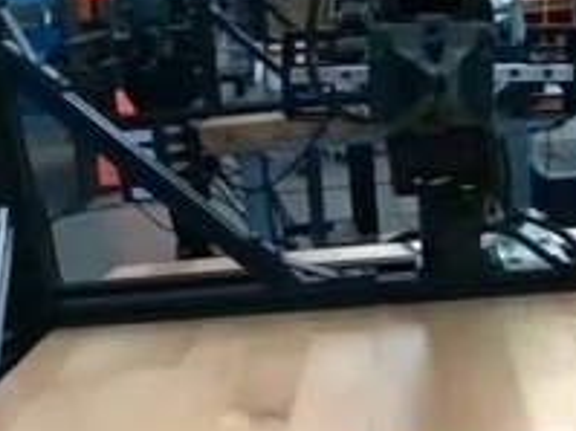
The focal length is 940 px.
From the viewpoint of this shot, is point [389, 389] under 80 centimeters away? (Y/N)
Y.
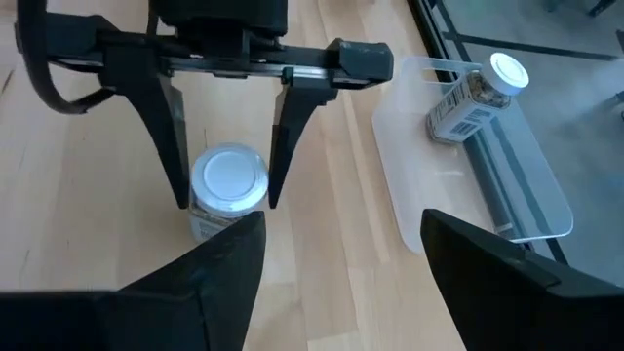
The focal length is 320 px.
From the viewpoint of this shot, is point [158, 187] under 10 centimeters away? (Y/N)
N.
